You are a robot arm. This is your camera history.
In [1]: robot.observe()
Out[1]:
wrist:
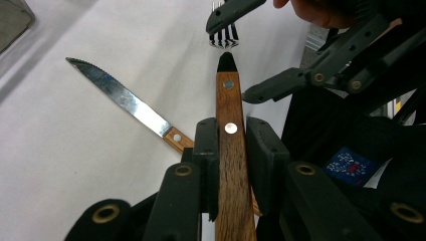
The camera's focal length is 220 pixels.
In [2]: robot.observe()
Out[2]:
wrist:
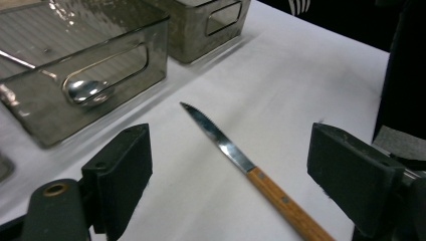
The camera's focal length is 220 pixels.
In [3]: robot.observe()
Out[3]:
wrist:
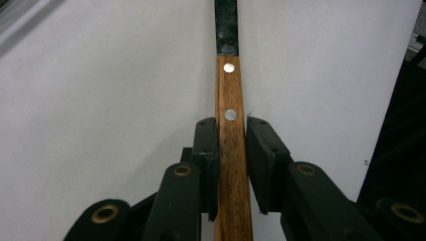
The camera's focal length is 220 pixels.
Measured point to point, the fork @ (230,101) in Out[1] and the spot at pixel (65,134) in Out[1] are 14 centimetres apart.
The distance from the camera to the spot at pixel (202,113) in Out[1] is 19 centimetres.
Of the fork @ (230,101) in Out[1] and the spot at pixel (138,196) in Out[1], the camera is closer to the fork @ (230,101) in Out[1].
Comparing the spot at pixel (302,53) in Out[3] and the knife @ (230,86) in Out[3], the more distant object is the spot at pixel (302,53) in Out[3].
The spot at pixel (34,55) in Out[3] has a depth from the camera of 13 centimetres.
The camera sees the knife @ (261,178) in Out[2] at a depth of 19 centimetres.
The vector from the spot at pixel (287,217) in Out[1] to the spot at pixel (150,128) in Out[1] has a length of 14 centimetres.
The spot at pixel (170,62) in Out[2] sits 29 centimetres from the camera.
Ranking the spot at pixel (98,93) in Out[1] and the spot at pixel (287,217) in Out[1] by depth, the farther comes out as the spot at pixel (98,93) in Out[1].
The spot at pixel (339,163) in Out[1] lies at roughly 24 centimetres from the camera.
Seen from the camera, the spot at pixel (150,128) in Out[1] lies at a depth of 18 centimetres.
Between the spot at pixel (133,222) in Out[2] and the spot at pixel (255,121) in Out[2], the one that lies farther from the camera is the spot at pixel (255,121) in Out[2].
